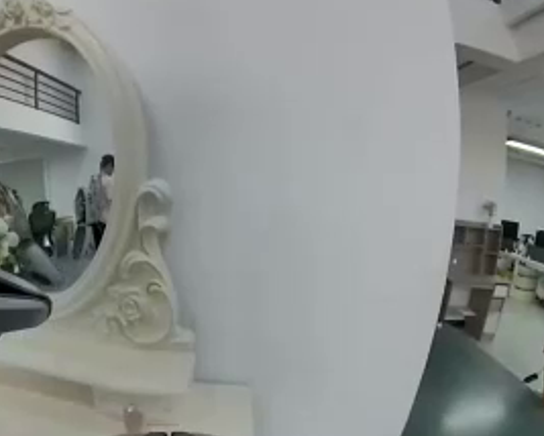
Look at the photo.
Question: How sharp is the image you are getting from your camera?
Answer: It is rather soft and low in detail, with blurry background objects.

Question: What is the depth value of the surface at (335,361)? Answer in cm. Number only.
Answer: 63.3

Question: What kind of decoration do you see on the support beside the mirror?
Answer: It has carved, curling scrollwork with a flower-like shape.

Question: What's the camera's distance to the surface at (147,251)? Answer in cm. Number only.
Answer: 50.9

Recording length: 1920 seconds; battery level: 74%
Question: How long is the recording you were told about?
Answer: 1920 seconds

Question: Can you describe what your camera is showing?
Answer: I see an ornate cream dressing table with an oval mirror against a plain white wall, with a person reflected in the mirror and an office-like area off to the right.

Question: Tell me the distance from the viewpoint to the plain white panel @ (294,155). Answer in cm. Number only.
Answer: 58.6

